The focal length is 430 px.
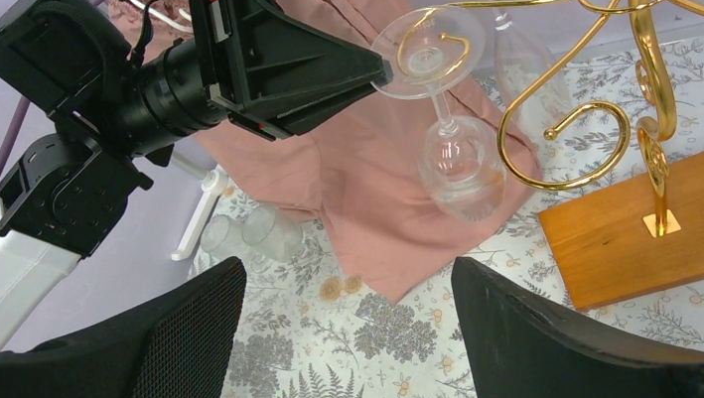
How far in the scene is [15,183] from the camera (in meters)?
0.290

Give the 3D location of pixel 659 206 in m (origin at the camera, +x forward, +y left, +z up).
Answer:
(0.403, -0.291, -0.008)

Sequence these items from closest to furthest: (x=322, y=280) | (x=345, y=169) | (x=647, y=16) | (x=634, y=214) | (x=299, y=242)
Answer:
(x=647, y=16) < (x=634, y=214) < (x=345, y=169) < (x=322, y=280) < (x=299, y=242)

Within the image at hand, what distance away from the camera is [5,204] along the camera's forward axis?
0.284 meters

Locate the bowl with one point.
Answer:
(461,167)

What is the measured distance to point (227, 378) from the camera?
67.4cm

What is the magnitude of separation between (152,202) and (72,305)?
233 millimetres

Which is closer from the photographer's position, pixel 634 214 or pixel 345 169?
pixel 634 214

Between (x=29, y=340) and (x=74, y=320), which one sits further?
(x=74, y=320)

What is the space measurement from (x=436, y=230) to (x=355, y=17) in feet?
0.967

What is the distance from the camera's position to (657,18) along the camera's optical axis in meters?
0.545

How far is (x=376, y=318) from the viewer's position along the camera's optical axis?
1.897 ft

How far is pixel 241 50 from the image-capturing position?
0.243 m

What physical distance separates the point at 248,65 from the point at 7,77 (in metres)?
0.141

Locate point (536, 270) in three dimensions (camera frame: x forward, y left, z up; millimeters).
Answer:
(492, -213, -83)

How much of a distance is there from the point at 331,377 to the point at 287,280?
18.8 cm

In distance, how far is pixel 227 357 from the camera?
0.131 metres

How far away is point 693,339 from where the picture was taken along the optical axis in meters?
0.385
